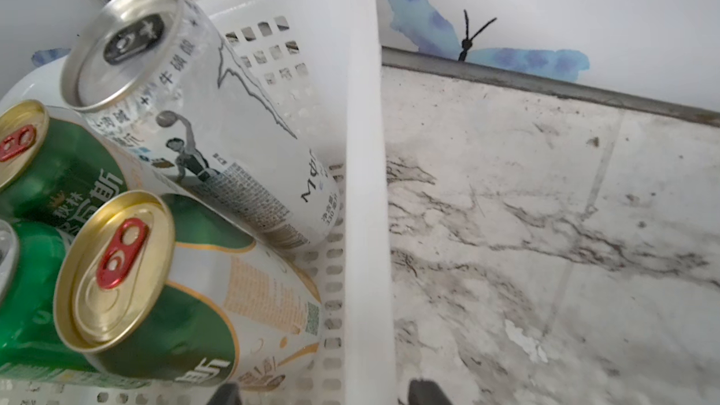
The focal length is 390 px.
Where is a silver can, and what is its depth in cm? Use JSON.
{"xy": [158, 85], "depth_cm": 12.4}
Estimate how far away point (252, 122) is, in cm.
15.9
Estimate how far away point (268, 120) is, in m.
0.171
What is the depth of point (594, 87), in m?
0.224
